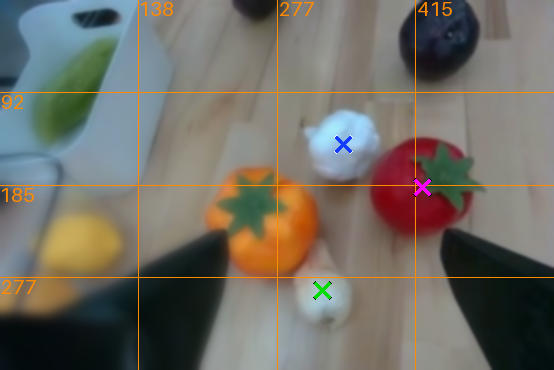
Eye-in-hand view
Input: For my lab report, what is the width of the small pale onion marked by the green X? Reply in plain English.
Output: It's about 36 mm across.
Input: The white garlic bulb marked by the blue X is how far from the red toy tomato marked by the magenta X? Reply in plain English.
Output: Approximately 71 mm.
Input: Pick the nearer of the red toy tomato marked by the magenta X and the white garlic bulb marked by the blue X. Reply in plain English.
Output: That's the red toy tomato.
